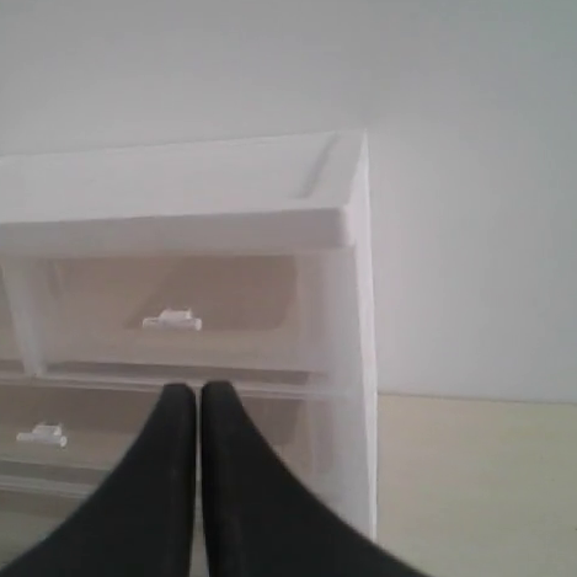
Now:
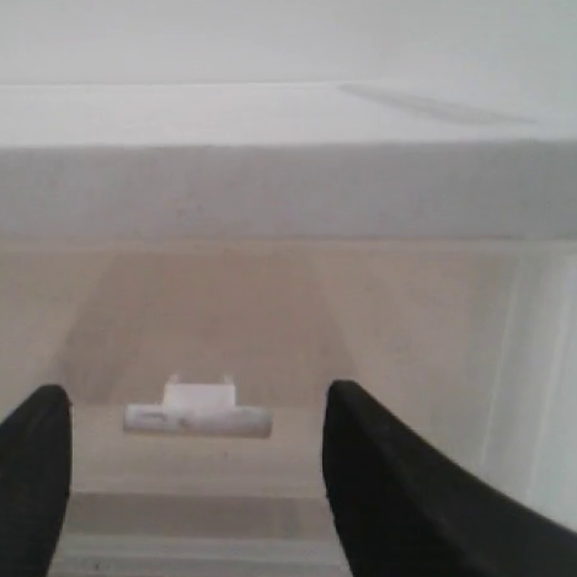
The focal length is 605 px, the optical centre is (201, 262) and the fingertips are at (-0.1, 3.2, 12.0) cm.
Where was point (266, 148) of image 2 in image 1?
[180, 213]
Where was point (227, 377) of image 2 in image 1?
[188, 307]
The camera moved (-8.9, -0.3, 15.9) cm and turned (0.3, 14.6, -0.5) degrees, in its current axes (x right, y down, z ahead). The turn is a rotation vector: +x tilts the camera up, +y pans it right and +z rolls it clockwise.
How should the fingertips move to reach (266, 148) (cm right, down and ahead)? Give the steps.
Match in image 1: (180, 213)
Lens distortion: small
With the camera's turn undone = (180, 213) rotated by (-0.3, -14.6, 0.5) degrees = (21, 213)
Disparity in x = 21 − 266 = -245 px
Pixels from centre = 21 − 201 = -180 px
Depth = (focal length × move right − pixels from centre × move ahead) ÷ disparity = (605 × (-8.9) − (-180) × 15.9) ÷ (-245) = (-5384.5 − (-2862)) ÷ (-245) = -2522.5 ÷ (-245) = 10.3 cm
Right of the camera = (x − centre x) × depth ÷ focal length = (266 − 201) × 10.3 ÷ 605 = 1.1 cm
Down from the camera = (y − centre y) × depth ÷ focal length = (148 − 262) × 10.3 ÷ 605 = -1.9 cm
Offset = (right, down, depth) − fingertips = (1.1, -1.9, 10.3) − (-0.1, 3.2, 12.0) = (1.2, -5.1, -1.7) cm
Between the fingers? no
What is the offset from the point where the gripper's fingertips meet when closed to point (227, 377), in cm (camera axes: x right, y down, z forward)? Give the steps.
Match in image 1: (188, 307)
Lens distortion: small
With the camera's turn undone = (188, 307) rotated by (-0.3, -14.6, 0.5) degrees = (29, 311)
Disparity in x = 29 − 227 = -198 px
Pixels from centre = 29 − 201 = -172 px
Depth = (focal length × move right − pixels from centre × move ahead) ÷ disparity = (605 × (-8.9) − (-172) × 15.9) ÷ (-198) = (-5384.5 − (-2734.8)) ÷ (-198) = -2649.7 ÷ (-198) = 13.4 cm
Right of the camera = (x − centre x) × depth ÷ focal length = (227 − 201) × 13.4 ÷ 605 = 0.6 cm
Down from the camera = (y − centre y) × depth ÷ focal length = (377 − 262) × 13.4 ÷ 605 = 2.5 cm
Offset = (right, down, depth) − fingertips = (0.6, 2.5, 13.4) − (-0.1, 3.2, 12.0) = (0.7, -0.7, 1.4) cm
Between the fingers? no
